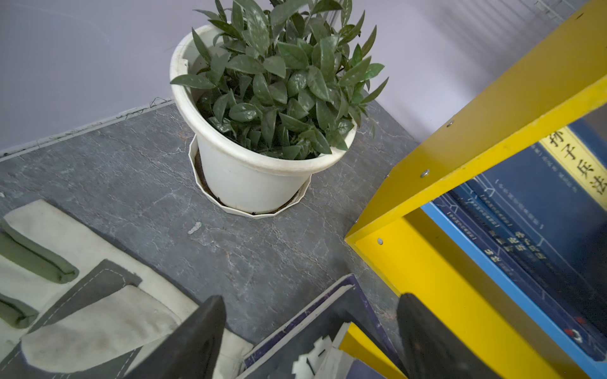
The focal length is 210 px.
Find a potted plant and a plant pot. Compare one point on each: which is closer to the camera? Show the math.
Potted plant: pixel (266, 129), depth ≈ 16.3 cm
Plant pot: pixel (254, 182), depth ≈ 20.0 cm
Comparison: 16.3 < 20.0
Answer: potted plant
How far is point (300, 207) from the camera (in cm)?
31.3
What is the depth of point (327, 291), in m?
0.260
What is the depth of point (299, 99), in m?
0.159
